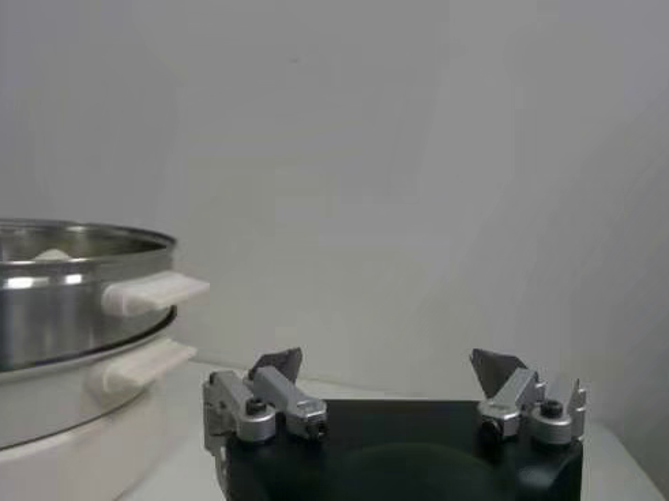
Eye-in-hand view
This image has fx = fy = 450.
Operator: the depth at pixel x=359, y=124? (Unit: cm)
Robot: The depth is 62.5 cm.
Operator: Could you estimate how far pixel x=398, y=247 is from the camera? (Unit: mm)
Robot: Roughly 630 mm from the viewpoint.
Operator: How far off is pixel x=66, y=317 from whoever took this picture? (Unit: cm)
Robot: It's about 32.9 cm away.
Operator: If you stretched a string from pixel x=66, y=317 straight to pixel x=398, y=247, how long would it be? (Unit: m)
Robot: About 0.416 m.
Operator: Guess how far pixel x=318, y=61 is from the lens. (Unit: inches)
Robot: About 24.8 in.
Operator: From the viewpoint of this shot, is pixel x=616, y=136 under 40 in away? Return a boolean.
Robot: true
